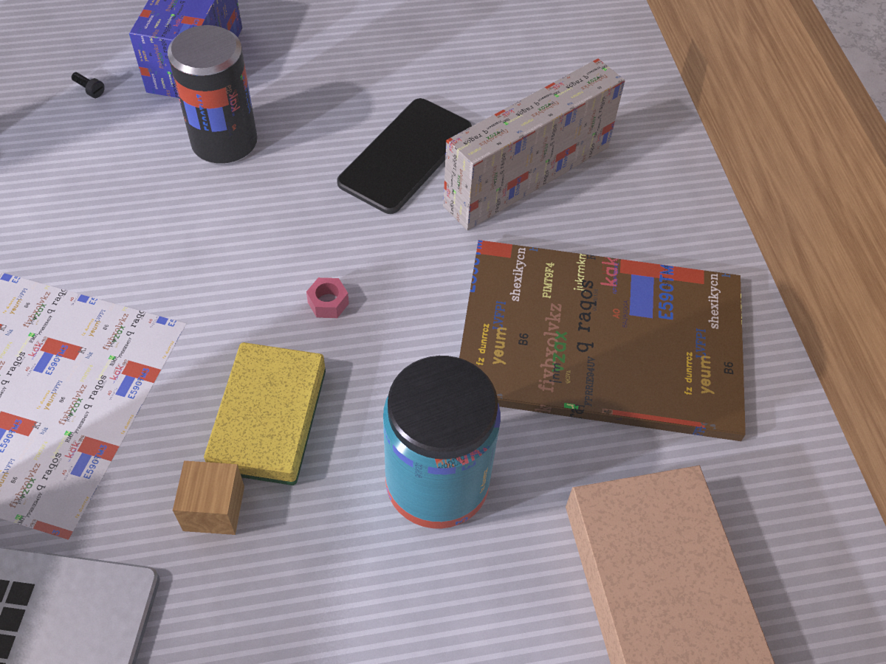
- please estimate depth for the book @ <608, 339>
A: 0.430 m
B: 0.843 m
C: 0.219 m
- B
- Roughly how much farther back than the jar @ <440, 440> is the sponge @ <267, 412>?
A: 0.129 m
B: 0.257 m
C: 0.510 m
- A
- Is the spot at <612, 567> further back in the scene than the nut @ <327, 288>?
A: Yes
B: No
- B
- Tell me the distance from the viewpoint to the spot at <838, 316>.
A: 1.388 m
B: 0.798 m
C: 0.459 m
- B
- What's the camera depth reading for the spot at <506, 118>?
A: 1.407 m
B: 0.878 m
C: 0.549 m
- B
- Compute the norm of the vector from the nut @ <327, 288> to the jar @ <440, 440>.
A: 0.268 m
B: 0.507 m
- A
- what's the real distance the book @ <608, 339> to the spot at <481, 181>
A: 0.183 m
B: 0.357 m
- A
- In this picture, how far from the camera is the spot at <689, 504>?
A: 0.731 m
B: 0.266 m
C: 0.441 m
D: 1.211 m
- A
